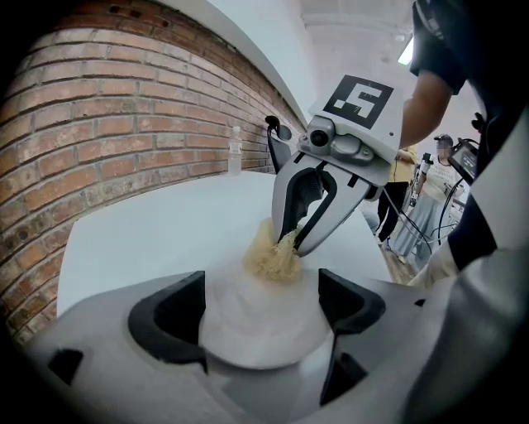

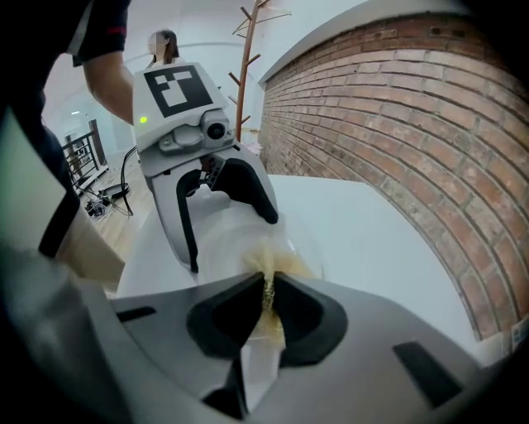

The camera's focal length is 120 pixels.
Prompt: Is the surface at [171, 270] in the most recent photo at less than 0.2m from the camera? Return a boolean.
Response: true

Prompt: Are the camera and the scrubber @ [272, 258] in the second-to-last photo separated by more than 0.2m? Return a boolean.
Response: false

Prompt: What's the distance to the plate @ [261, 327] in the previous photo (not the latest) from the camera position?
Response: Roughly 0.077m from the viewpoint.

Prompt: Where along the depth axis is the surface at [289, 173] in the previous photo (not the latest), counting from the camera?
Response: That's 0.144m.

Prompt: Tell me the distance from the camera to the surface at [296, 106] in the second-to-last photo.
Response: Its depth is about 1.100m.

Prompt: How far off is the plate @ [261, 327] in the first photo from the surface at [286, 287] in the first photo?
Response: roughly 0.046m

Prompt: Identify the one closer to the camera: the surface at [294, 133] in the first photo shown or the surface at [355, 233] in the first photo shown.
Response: The surface at [355, 233] in the first photo shown is closer.

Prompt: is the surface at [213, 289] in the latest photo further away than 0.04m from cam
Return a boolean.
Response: true

